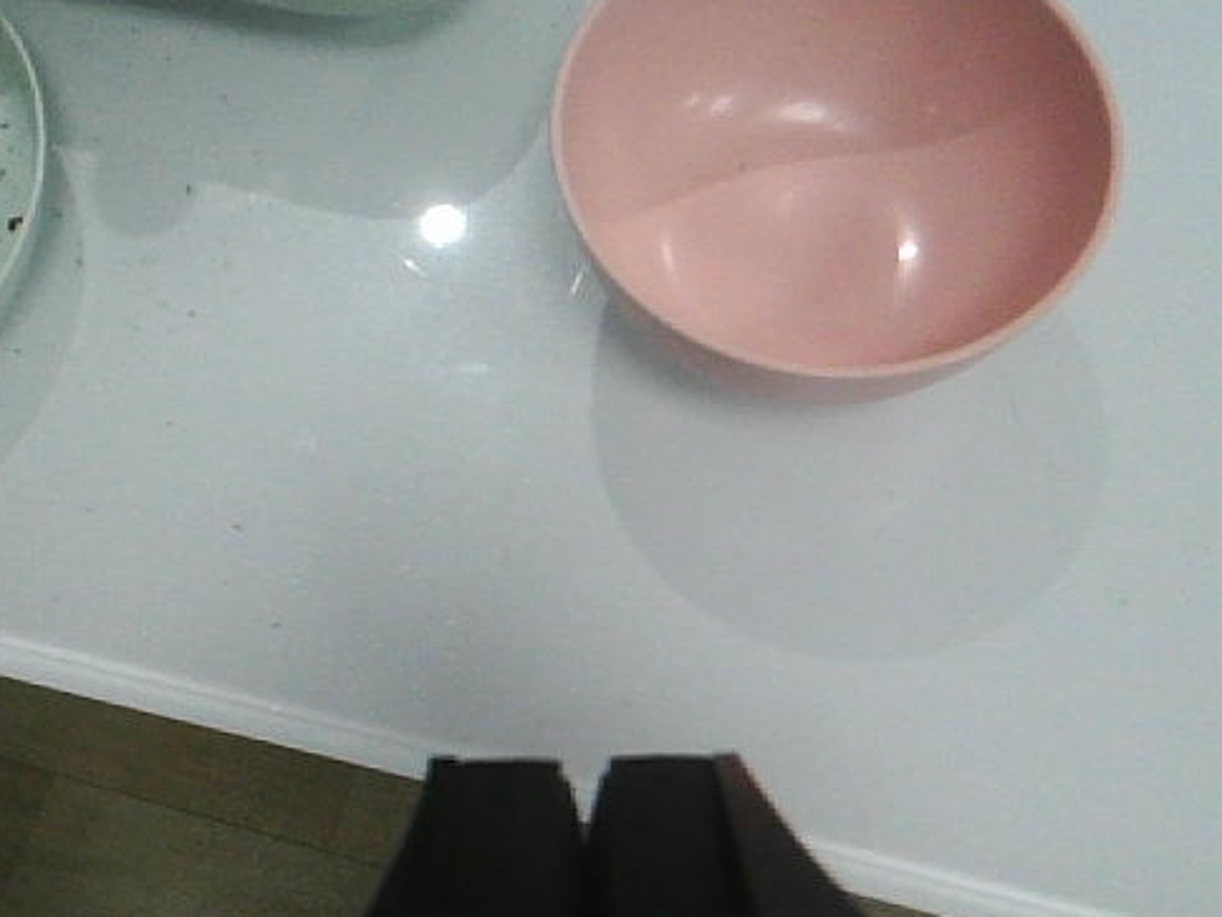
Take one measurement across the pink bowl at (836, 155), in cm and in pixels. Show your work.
True span ≈ 13.7 cm
Edges: (556, 157), (1117, 157)
Apparent span = 1117 − 556 = 561 px
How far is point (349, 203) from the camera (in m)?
0.359
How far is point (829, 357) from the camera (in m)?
0.324
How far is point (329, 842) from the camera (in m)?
1.163
